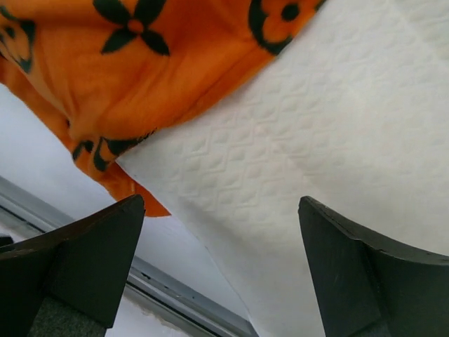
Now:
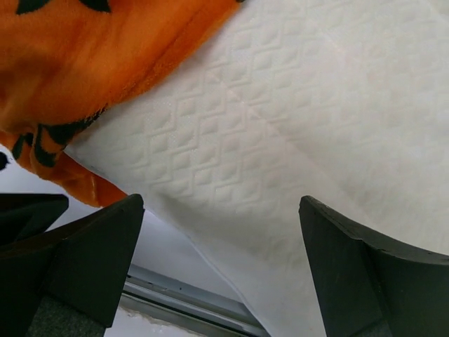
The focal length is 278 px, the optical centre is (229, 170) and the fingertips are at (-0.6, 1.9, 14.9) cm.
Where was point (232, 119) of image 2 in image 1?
[257, 150]
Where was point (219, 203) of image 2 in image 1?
[237, 222]
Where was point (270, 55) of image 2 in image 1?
[296, 100]
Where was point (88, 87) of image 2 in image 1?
[143, 113]
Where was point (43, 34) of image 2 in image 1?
[117, 69]
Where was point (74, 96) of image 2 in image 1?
[132, 119]
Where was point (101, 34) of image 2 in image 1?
[159, 73]
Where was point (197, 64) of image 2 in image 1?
[233, 102]
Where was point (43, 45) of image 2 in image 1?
[115, 78]
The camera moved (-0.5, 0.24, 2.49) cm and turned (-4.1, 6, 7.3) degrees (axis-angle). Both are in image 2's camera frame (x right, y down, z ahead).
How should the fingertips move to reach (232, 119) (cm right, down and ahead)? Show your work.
Match in image 1: (257, 150)
Lens distortion: small
With the camera's turn undone = (257, 150) rotated by (4.1, -6, -7.3) degrees = (224, 128)
Parallax in y = 128 − 119 = 9 px, too small to triangulate
Depth by eye ≈ 16.2 cm
Right of the camera = (x − centre x) × depth / focal length = (232 − 229) × 16.2 / 278 = 0.2 cm
Down from the camera = (y − centre y) × depth / focal length = (119 − 170) × 16.2 / 278 = -3.0 cm
Offset = (right, down, depth) − fingertips = (0.2, -3.0, 16.2) − (-0.6, 1.9, 14.9) = (0.8, -4.9, 1.3) cm
If I closed now, would that point be between the fingertips? no
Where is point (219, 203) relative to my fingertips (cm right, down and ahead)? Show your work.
Match in image 1: (237, 222)
Lens distortion: small
With the camera's turn undone = (237, 222) rotated by (4.1, -6, -7.3) degrees = (213, 202)
Parallax in x = 213 − 219 = -6 px, too small to triangulate
Depth by eye ≈ 16.9 cm
Right of the camera = (x − centre x) × depth / focal length = (219 − 229) × 16.9 / 278 = -0.6 cm
Down from the camera = (y − centre y) × depth / focal length = (203 − 170) × 16.9 / 278 = 2.0 cm
Offset = (right, down, depth) − fingertips = (-0.6, 2.0, 16.9) − (-0.6, 1.9, 14.9) = (0.0, 0.1, 2.0) cm
If I closed now, would that point be between the fingertips? maybe
